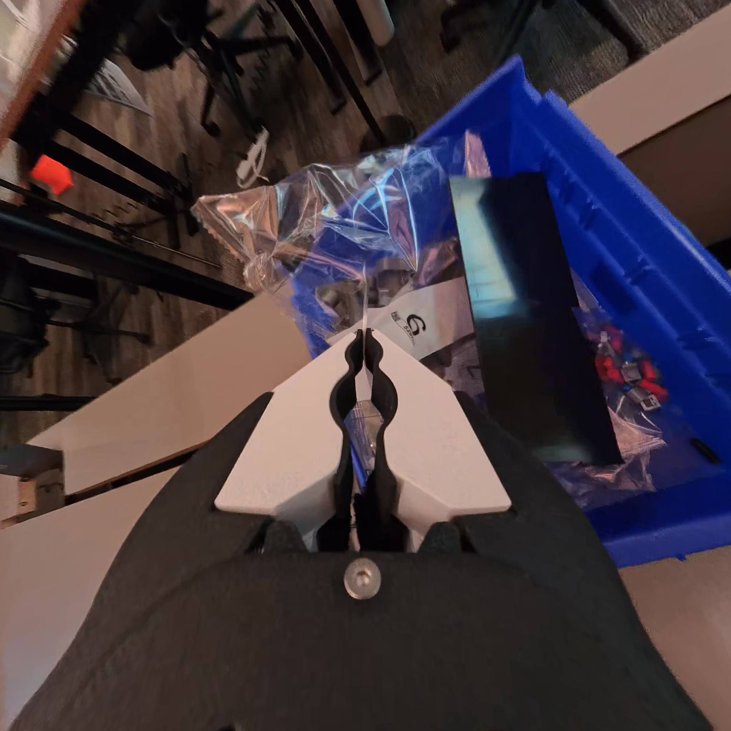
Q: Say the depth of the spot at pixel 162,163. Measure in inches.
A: 80.0 in.
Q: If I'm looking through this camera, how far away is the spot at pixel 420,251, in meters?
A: 0.209 m.
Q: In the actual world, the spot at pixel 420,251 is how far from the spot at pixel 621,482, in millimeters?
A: 202 mm.
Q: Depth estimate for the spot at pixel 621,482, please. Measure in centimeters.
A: 20.1 cm.
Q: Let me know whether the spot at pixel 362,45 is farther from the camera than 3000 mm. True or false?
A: False.
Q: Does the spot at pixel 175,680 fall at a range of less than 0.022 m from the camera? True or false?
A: False.
